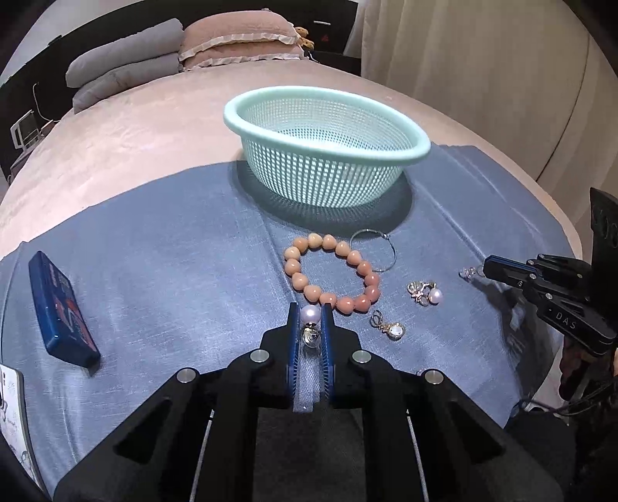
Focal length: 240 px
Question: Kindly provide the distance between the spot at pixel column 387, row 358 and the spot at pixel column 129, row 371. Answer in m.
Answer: 0.175 meters

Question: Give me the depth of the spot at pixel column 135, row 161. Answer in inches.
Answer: 9.7 inches

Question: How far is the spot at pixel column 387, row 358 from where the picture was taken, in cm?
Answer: 13.9 centimeters

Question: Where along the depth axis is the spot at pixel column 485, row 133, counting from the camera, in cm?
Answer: 81.6 centimeters

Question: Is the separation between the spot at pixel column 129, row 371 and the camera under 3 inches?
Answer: no

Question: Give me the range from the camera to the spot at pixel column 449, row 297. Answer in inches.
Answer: 6.9 inches

